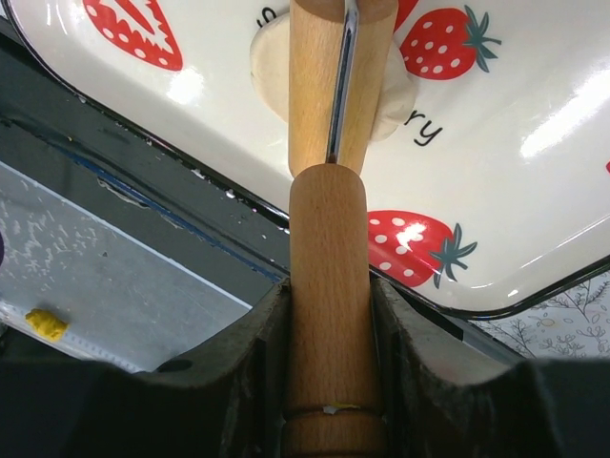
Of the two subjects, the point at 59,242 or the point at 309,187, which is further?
the point at 59,242

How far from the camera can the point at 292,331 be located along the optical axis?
0.349 feet

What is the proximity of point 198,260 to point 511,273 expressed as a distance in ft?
0.832

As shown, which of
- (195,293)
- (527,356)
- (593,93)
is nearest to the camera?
(593,93)

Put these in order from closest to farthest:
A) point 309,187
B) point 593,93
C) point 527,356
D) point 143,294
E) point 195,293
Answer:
point 309,187 → point 593,93 → point 527,356 → point 195,293 → point 143,294

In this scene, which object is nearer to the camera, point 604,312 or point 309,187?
point 309,187

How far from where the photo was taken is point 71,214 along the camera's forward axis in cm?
38.5

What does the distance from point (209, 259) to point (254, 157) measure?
0.430ft

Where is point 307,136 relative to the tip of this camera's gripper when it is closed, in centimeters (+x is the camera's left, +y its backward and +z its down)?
(0.9, -3.8, -6.1)

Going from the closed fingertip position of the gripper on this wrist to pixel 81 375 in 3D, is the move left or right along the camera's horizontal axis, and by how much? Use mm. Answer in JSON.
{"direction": "left", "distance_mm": 29}

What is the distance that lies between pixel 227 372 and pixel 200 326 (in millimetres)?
426

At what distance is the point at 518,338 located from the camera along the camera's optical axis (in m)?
0.314

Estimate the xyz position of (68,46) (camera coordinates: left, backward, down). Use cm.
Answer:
(13.8, -25.2, -10.7)

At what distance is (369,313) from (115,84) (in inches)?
8.72

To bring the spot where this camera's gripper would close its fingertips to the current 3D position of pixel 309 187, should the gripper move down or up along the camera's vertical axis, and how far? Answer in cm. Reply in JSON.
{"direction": "up", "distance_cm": 3.5}

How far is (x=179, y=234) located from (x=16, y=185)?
0.517 feet

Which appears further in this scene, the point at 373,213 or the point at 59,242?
the point at 59,242

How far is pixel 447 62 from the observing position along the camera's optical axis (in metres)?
0.187

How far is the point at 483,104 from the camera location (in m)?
0.194

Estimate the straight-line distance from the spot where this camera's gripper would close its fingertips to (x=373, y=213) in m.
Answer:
0.128

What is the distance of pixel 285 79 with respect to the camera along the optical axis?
0.218 metres

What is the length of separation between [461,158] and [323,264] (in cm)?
12.9

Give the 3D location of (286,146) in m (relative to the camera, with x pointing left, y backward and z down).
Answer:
(0.011, -0.252, -0.050)

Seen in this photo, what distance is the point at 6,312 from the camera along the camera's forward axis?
0.625 meters

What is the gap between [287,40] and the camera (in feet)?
0.667

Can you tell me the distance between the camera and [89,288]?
490 mm

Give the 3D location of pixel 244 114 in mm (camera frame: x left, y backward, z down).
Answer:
(35, -247, -67)
